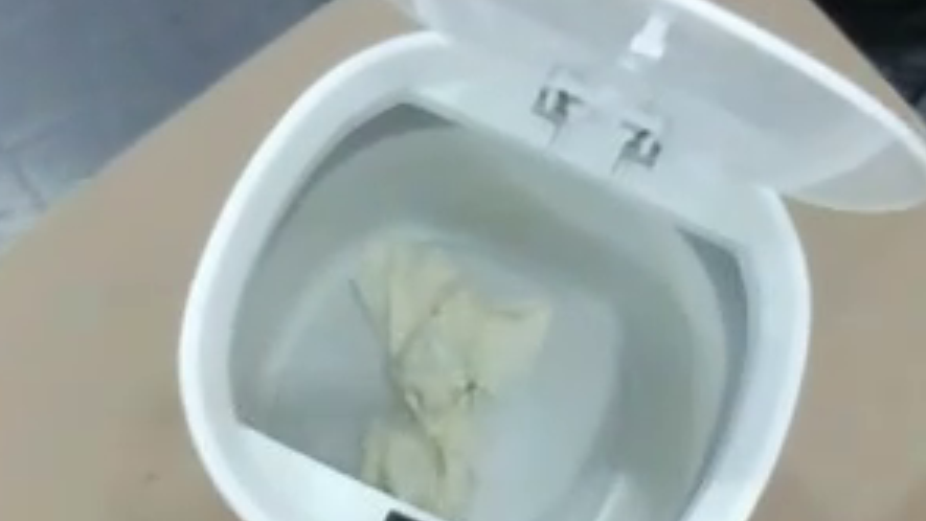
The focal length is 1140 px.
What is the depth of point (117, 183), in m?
0.380
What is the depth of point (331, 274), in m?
0.353
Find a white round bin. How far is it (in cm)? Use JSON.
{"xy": [572, 158], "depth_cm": 26.8}
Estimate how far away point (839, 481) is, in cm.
39.3
